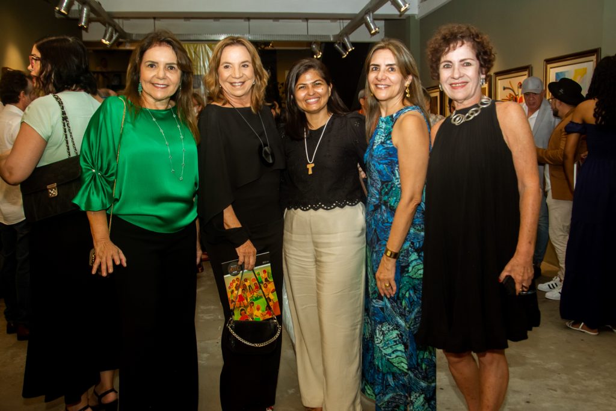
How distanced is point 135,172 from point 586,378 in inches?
113

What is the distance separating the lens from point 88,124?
7.17 ft

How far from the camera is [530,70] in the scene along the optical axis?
6020mm

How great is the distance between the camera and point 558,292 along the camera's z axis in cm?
462

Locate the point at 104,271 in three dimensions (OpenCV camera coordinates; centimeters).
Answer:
(-86, 28, 211)

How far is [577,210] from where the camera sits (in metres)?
3.77

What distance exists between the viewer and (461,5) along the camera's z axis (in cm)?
742

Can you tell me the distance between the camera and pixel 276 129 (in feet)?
8.43

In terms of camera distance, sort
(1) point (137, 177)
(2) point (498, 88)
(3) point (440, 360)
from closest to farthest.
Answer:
1. (1) point (137, 177)
2. (3) point (440, 360)
3. (2) point (498, 88)

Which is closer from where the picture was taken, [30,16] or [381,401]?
[381,401]

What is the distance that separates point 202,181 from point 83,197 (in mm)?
511

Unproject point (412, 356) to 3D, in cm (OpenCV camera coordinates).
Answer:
(49, 71, 234)

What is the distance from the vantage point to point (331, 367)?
8.10ft

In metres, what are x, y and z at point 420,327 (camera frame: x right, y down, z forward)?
(0.48, 0.52, 2.12)

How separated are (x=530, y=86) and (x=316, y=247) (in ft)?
12.5

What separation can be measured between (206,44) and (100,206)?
27.3 ft

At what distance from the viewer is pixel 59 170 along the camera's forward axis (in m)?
2.32

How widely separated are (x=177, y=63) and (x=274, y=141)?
0.59m

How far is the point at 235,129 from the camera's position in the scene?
239 cm

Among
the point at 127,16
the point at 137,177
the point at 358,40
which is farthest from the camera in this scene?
the point at 358,40

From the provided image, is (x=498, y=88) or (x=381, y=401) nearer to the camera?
(x=381, y=401)

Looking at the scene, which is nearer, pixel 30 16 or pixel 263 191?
pixel 263 191

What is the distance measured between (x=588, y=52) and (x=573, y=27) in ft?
1.32
